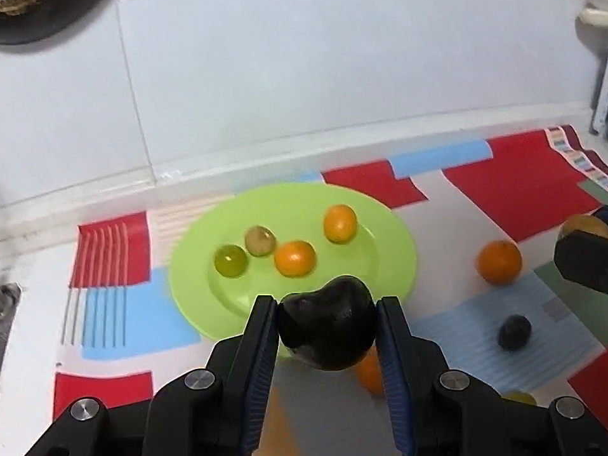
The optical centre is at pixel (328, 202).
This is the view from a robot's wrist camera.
- Tell me the coordinates of the dark plum in the camera's frame of reference, where the axes are x right, y down, z forward, in cm.
= (0.1, 3.5, 10.7)
